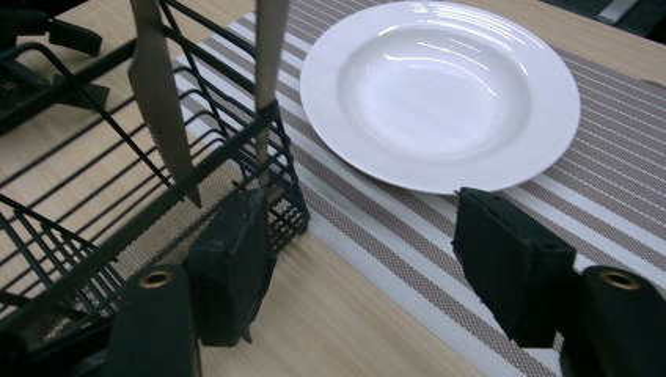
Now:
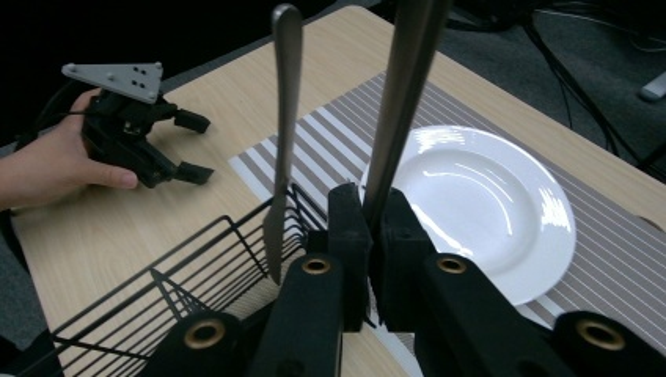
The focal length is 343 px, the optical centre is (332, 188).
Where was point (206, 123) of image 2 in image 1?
[96, 39]
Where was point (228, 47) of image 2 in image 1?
out of view
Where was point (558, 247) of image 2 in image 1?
[558, 112]
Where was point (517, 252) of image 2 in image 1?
[508, 129]
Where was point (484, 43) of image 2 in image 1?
out of view
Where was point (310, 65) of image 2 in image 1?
out of view
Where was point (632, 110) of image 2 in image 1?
hidden
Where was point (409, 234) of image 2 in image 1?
on the gripper
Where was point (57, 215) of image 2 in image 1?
out of view
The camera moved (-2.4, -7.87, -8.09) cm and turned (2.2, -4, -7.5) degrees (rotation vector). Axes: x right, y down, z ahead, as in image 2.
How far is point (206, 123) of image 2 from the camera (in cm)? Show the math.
In image 1: (96, 39)
Lens distortion: small
With the camera's turn undone = (96, 39) rotated by (-2.2, 4, 7.5) degrees = (152, 34)
Parallax in y = 34 - 123 = -89 px
Pixels from centre = 34 - 188 = -154 px
Depth = (focal length * move down - pixels from centre * move ahead) / parallax = (343 * (-7.87) - (-154) * (-8.09)) / (-89) = (-2699.41 - 1245.86) / (-89) = -3945.27 / (-89) = 44.3 cm
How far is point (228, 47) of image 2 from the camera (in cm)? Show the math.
In image 1: out of view, so can't triangulate
Estimated depth ≈ 71.6 cm
